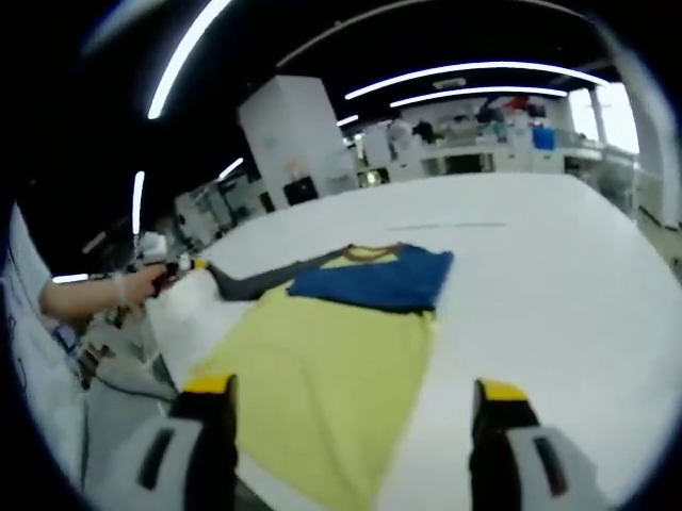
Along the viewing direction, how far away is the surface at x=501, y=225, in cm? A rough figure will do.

About 40 centimetres.

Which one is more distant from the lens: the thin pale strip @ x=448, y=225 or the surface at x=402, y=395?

The thin pale strip @ x=448, y=225.

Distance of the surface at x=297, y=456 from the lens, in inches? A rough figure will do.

About 6 inches.

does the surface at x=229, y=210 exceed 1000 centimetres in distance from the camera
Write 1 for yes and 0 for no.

0

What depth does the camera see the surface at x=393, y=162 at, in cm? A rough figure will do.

About 222 centimetres.

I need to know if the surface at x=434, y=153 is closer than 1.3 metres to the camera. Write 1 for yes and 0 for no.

0

